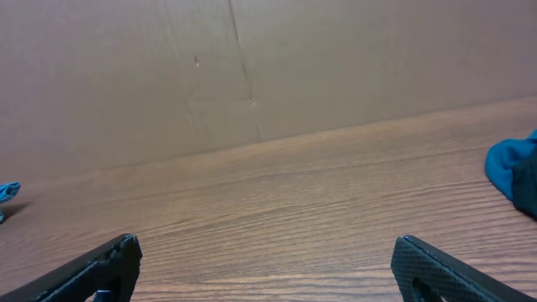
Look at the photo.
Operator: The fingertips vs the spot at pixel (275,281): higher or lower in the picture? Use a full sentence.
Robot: The fingertips are higher in the picture.
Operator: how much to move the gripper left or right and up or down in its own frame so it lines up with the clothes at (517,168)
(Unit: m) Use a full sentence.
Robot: To center the clothes at (517,168) on the tool axis, the gripper moves 0.301 meters to the right and 0.084 meters down.
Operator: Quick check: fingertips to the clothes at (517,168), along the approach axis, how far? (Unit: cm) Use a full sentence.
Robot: The forward offset of the clothes at (517,168) from the gripper's fingertips along the gripper's pointing direction is 21.7 centimeters.
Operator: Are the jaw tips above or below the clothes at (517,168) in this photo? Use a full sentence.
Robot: In the photo, the jaw tips are below the clothes at (517,168).
